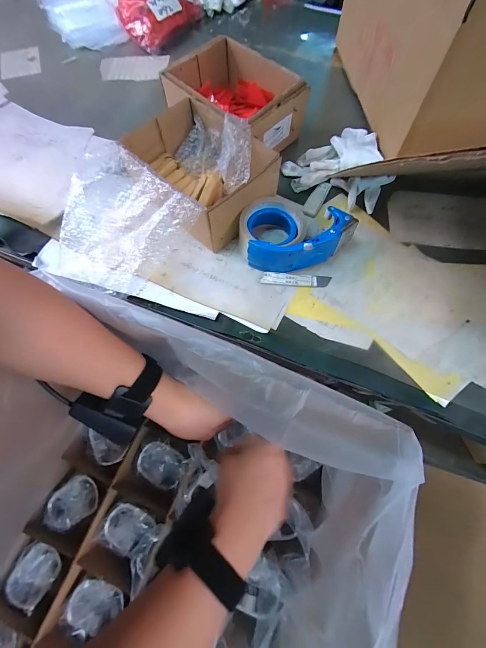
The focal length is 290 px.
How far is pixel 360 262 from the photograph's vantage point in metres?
0.44

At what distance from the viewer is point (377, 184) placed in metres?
0.49

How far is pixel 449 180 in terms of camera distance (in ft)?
1.63

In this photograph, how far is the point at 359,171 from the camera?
47.1cm

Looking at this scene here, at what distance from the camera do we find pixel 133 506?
43.9cm

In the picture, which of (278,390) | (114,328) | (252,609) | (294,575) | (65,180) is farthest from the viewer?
(65,180)

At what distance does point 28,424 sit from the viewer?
0.33 meters

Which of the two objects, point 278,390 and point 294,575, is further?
point 294,575

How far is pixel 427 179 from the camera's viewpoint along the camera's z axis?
0.50 meters

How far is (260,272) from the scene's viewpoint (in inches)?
17.21

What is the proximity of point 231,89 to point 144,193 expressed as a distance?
0.28 metres

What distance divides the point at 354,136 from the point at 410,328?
35.9 cm

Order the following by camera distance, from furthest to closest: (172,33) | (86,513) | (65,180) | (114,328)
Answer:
1. (172,33)
2. (65,180)
3. (86,513)
4. (114,328)

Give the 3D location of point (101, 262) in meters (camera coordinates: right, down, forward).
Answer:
(-0.199, -0.087, 0.410)

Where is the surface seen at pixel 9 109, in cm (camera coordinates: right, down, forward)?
(-48.0, -44.2, 60.2)

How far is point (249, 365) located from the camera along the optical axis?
0.806 feet

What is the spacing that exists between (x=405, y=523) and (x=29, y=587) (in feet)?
1.71

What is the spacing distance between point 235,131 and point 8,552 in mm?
645

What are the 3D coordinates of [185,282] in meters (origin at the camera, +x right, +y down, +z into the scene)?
(-0.085, -0.061, 0.433)

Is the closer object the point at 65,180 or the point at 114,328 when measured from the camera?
the point at 114,328

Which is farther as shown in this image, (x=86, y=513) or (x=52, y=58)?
(x=52, y=58)

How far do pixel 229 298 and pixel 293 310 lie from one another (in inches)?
3.68
